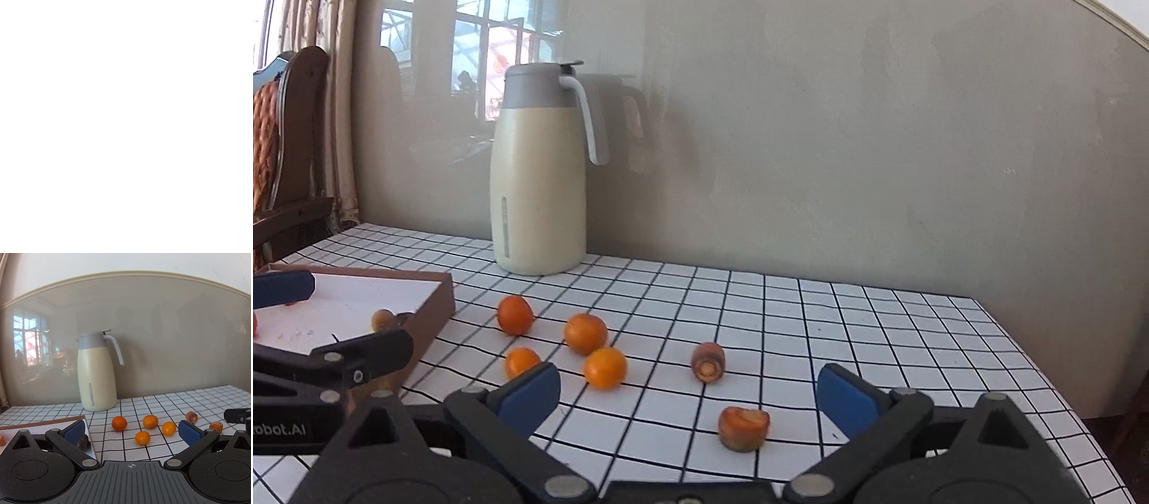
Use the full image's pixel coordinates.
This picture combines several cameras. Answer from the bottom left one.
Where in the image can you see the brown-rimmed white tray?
(35, 424)

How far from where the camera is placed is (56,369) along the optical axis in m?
0.603

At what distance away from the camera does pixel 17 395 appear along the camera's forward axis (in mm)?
611

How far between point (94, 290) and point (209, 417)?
2.181 ft

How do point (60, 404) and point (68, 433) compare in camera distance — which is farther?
point (60, 404)

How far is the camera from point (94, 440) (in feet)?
1.079

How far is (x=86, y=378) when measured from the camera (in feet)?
1.541

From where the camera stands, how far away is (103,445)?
30.6cm

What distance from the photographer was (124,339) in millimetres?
595

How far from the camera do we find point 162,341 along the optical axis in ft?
1.977

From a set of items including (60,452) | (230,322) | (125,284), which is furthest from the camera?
(230,322)

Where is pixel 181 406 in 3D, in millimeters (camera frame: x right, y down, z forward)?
(194, 96, 473)

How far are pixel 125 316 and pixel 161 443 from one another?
0.507 metres

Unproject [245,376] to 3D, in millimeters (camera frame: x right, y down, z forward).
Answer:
(726, -25, 654)

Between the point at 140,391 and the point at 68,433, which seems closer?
the point at 68,433

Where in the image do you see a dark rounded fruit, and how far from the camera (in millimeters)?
(83, 444), 267 millimeters

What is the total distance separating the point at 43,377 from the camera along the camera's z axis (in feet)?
1.985

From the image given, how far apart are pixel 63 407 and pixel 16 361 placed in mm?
370

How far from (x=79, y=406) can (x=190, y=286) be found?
761mm
